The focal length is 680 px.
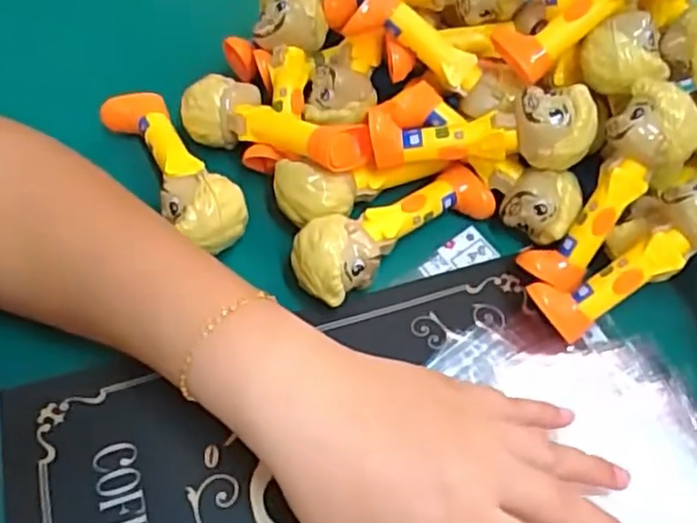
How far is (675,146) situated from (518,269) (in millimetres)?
107

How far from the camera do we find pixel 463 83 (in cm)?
40.1

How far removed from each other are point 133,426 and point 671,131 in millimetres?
308

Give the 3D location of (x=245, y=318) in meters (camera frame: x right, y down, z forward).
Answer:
(-0.043, 0.024, 0.287)

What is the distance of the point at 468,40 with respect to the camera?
0.42 m

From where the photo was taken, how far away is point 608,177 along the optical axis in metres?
0.36

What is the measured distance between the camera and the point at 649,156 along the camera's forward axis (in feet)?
1.14

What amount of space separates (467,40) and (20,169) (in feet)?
0.87

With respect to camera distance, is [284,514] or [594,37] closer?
[284,514]

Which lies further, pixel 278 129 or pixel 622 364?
pixel 278 129

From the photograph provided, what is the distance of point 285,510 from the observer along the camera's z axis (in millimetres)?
323

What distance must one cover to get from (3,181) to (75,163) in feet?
0.13

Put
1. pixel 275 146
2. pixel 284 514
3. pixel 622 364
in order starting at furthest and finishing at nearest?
pixel 275 146 → pixel 622 364 → pixel 284 514

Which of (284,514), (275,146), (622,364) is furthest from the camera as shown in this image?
(275,146)

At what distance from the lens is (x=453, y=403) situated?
29.3 cm

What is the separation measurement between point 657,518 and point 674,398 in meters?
0.06

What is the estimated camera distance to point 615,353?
36.0cm

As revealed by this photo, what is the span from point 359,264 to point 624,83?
0.18 meters

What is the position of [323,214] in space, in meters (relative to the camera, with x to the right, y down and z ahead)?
(-0.013, -0.026, 0.372)

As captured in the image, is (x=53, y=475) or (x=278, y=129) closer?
(x=53, y=475)

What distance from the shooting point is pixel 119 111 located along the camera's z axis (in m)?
0.42

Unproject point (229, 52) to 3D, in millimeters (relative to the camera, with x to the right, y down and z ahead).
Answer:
(-79, -140, 451)

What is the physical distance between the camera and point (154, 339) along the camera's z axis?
11.14 inches
